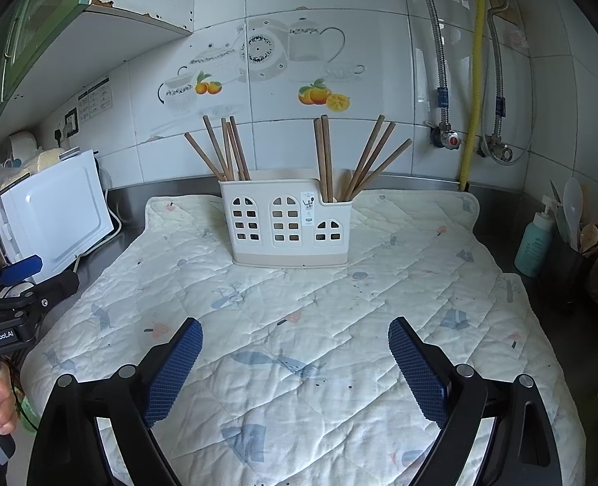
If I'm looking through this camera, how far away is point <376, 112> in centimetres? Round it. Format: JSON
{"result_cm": 43}
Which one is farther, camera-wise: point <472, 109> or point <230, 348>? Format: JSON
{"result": "point <472, 109>"}
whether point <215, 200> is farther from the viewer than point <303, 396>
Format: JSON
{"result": true}
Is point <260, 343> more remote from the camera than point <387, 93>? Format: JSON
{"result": false}
